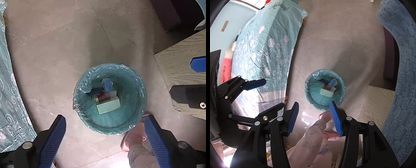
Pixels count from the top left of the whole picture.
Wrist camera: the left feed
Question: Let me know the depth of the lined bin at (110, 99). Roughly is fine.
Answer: 64 centimetres.

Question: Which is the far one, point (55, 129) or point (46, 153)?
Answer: Point (55, 129).

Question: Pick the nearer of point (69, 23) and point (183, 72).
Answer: Point (183, 72).

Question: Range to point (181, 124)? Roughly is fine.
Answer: 74 centimetres.

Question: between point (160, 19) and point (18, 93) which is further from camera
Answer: Point (160, 19).

